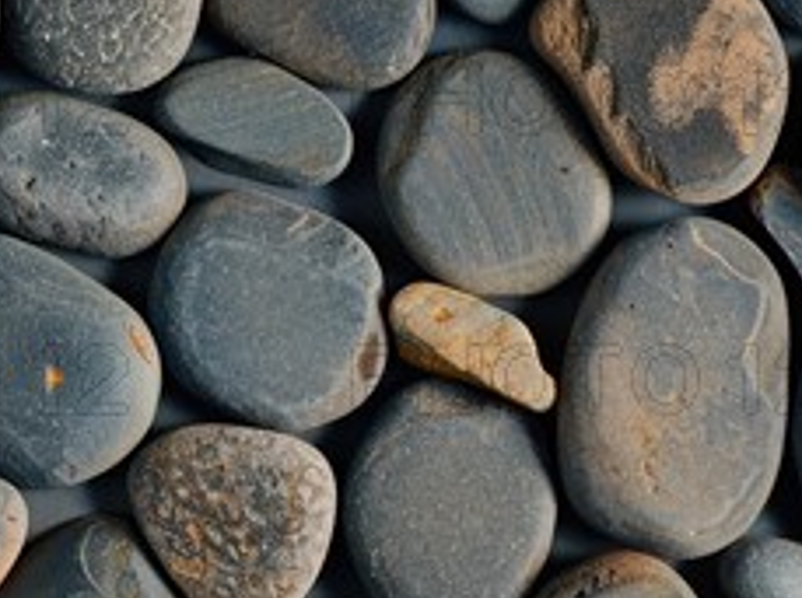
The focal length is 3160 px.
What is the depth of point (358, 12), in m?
0.60
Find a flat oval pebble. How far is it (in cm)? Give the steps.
Location: (677, 389)
Edge pixels: (656, 550), (698, 218)
Size in pixels = sqrt((698 - 656)^2 + (550 - 218)^2) = 335 px
Physical size: about 6.4 cm
Distance = focal length * physical size / size in pixels = 3160 * 6.4 / 335 = 60.4 cm
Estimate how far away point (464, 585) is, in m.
0.61
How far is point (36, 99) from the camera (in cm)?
60.1
